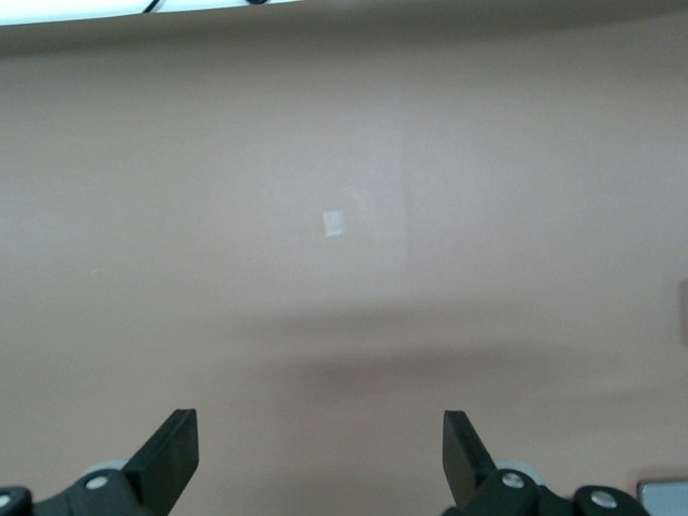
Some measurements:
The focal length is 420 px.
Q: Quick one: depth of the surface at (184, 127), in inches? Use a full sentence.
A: The estimated depth of the surface at (184, 127) from the camera is 21.0in.
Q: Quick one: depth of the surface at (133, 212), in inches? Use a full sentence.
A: The estimated depth of the surface at (133, 212) from the camera is 21.4in.
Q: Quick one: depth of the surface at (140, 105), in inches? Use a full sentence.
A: The estimated depth of the surface at (140, 105) from the camera is 21.0in.
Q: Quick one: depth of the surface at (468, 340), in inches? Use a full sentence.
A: The estimated depth of the surface at (468, 340) from the camera is 21.1in.
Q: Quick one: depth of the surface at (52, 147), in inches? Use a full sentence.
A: The estimated depth of the surface at (52, 147) from the camera is 21.4in.
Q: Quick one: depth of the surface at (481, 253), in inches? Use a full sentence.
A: The estimated depth of the surface at (481, 253) from the camera is 20.8in.
